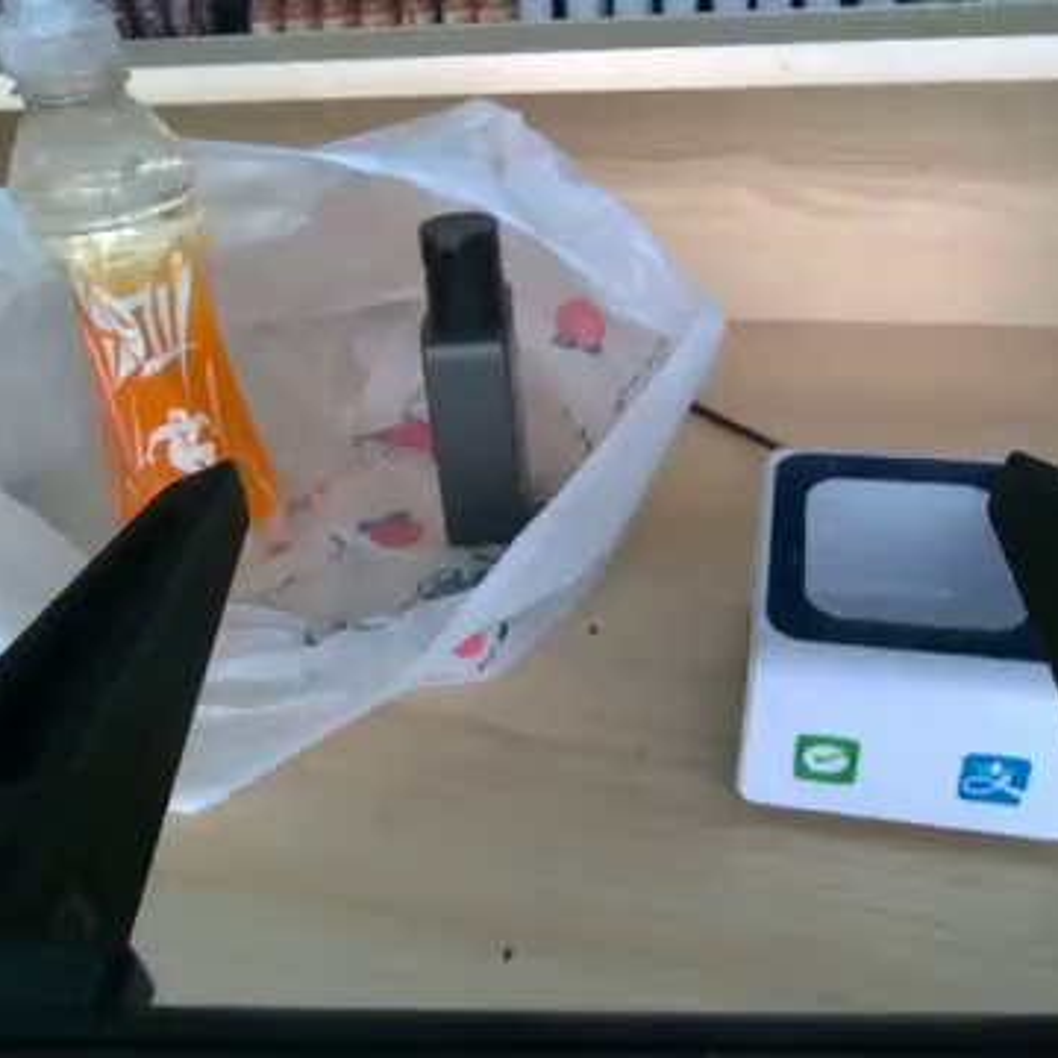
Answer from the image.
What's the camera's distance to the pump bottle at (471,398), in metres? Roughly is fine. Depth: 0.40 metres.
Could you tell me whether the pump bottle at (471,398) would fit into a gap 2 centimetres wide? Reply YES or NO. NO
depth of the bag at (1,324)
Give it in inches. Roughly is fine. 15 inches, roughly.
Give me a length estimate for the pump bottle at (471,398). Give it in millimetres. It measures roughly 143 millimetres.
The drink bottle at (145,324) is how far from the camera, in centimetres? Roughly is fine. About 36 centimetres from the camera.
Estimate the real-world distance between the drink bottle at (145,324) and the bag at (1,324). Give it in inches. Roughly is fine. About 3 inches, straight-line.
